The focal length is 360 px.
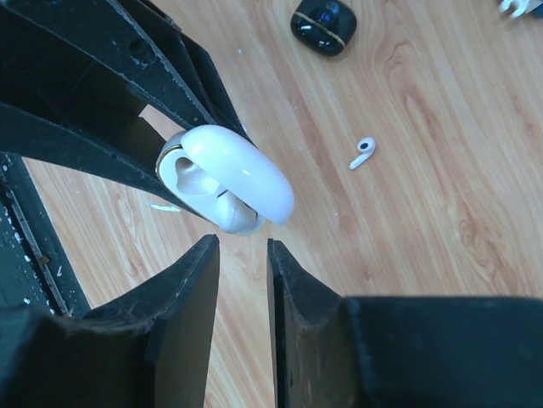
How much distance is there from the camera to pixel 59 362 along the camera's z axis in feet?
0.117

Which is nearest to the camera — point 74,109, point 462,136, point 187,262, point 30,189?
point 187,262

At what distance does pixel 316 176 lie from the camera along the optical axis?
337 millimetres

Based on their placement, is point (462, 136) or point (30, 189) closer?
point (462, 136)

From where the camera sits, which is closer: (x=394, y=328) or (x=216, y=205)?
(x=394, y=328)

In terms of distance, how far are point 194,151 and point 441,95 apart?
28.0 centimetres

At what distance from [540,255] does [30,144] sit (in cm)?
39.5

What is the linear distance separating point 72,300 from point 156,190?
0.289m

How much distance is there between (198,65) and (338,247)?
218 mm

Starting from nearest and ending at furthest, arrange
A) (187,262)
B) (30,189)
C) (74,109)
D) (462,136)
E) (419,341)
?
(419,341) → (187,262) → (74,109) → (462,136) → (30,189)

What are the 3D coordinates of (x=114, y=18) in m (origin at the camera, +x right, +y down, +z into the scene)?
(-0.051, -0.060, 0.114)

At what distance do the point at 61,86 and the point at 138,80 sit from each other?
37 mm

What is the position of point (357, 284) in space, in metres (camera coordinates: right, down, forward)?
(0.080, 0.075, 0.343)

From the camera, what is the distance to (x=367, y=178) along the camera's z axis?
1.101 feet

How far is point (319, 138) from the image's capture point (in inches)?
13.17

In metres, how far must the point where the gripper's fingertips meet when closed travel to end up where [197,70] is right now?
0.094

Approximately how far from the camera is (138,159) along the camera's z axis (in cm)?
15.0

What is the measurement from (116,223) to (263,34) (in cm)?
22.5

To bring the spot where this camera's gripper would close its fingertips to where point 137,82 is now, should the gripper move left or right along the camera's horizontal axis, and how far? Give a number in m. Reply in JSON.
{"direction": "left", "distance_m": 0.036}

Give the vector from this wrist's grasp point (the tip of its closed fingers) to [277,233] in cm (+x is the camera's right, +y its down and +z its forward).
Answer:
(1.7, 1.0, 19.3)

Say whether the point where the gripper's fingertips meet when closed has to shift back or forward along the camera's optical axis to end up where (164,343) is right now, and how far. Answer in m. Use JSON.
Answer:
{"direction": "back", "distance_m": 0.087}

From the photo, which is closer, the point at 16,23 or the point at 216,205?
the point at 16,23

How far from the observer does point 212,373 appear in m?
0.354

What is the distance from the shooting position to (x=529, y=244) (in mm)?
335

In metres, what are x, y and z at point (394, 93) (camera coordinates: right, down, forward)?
(0.110, -0.099, 0.329)

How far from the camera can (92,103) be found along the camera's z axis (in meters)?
0.155

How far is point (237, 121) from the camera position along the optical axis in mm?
179
